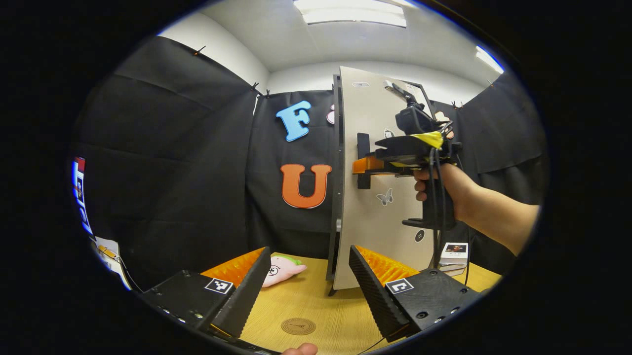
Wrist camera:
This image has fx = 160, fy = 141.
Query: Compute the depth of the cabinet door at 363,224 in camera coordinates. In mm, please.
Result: The depth is 397 mm.
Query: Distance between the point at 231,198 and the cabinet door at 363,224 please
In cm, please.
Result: They're about 81.4 cm apart.
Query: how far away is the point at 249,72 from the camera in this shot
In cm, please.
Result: Approximately 147.6 cm.
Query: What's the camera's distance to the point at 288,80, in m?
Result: I'd say 1.704 m.
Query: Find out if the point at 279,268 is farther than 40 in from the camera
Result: no
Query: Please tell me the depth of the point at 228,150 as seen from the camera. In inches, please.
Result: Around 34.8 in.
